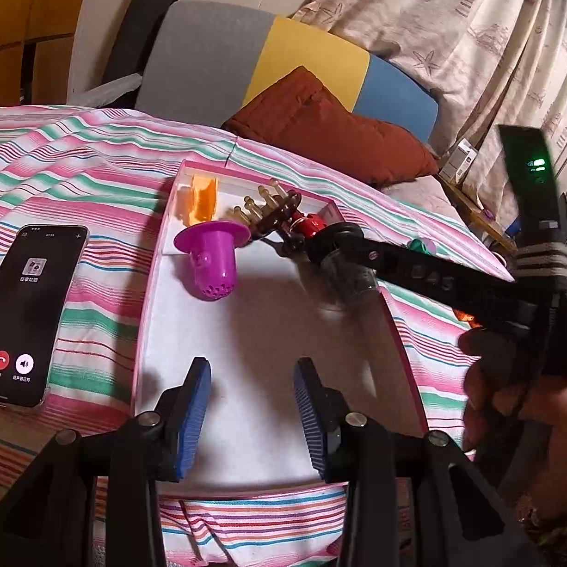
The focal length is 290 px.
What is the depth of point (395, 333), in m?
0.205
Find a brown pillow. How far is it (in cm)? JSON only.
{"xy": [298, 117], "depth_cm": 51.6}
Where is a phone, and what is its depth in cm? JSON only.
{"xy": [17, 373], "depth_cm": 11.8}
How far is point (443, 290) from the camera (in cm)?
9.6
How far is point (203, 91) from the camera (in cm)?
77.5
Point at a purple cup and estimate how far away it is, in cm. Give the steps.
Location: (210, 242)
Edges: (204, 222), (235, 283)
Size in pixels = √((235 - 204)² + (283 - 222)²) = 68 px
Actual size ≈ 4.6 cm
Distance from the camera = focal length × actual size / size in pixels = 290 × 4.6 / 68 = 19.6 cm
